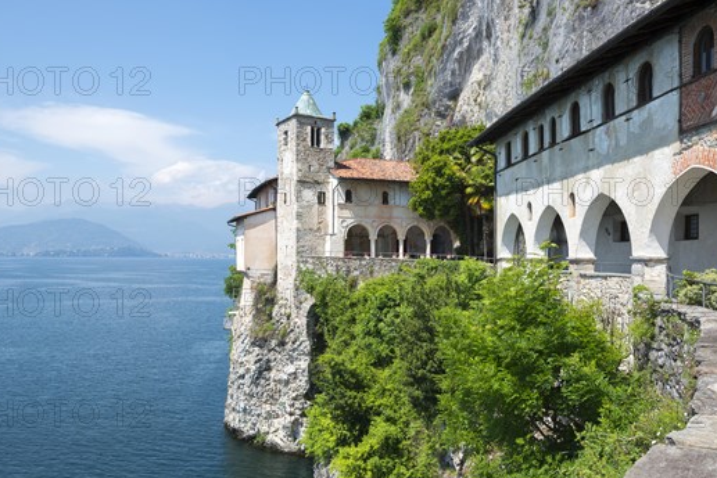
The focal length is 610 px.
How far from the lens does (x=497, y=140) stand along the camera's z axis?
31249mm

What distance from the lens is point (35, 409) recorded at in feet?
143

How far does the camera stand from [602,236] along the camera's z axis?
2461 centimetres

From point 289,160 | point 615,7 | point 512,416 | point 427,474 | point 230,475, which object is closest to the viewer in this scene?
point 512,416

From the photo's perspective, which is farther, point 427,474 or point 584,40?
point 584,40

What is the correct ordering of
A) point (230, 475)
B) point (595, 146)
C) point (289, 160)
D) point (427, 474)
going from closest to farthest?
point (595, 146) → point (427, 474) → point (230, 475) → point (289, 160)

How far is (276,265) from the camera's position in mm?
43137

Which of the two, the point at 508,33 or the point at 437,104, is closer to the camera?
the point at 508,33

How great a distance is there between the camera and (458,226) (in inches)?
1727

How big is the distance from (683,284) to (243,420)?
3175 centimetres

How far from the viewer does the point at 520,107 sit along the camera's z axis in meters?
24.1

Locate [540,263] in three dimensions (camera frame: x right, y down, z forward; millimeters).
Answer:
(4393, 603, 14595)

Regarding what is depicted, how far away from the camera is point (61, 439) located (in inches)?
1497

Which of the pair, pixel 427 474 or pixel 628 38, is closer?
pixel 628 38

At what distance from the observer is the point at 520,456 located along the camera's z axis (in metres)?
13.4

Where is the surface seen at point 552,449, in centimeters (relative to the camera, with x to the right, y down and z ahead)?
(431, 467, 1344)

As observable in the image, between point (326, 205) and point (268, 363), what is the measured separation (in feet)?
35.9

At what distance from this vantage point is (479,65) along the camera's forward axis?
4902cm

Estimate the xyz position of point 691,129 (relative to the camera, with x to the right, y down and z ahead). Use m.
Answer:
(7.96, -2.62, 14.30)

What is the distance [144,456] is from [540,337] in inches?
1176

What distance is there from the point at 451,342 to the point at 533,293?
4139mm

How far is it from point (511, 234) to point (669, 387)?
63.6 ft

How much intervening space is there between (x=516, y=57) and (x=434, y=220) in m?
12.7
